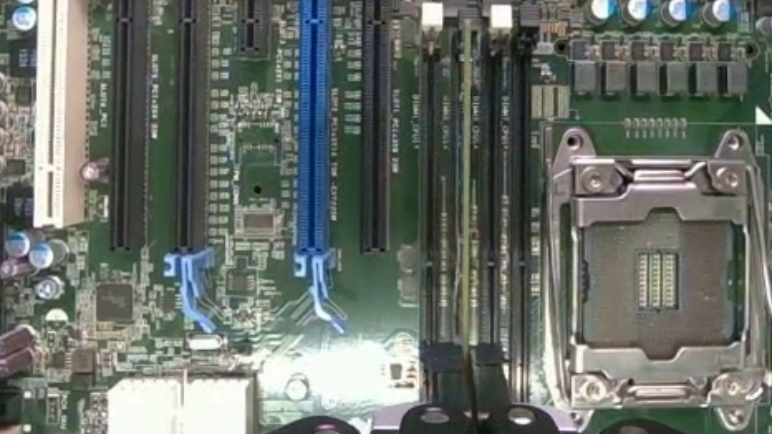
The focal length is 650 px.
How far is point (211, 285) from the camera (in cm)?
22.1
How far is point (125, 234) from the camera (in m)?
0.213
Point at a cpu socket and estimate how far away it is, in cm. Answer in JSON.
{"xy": [660, 308], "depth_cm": 22.2}
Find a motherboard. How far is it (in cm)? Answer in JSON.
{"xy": [545, 110], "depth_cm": 22.6}
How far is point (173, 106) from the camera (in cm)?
22.2
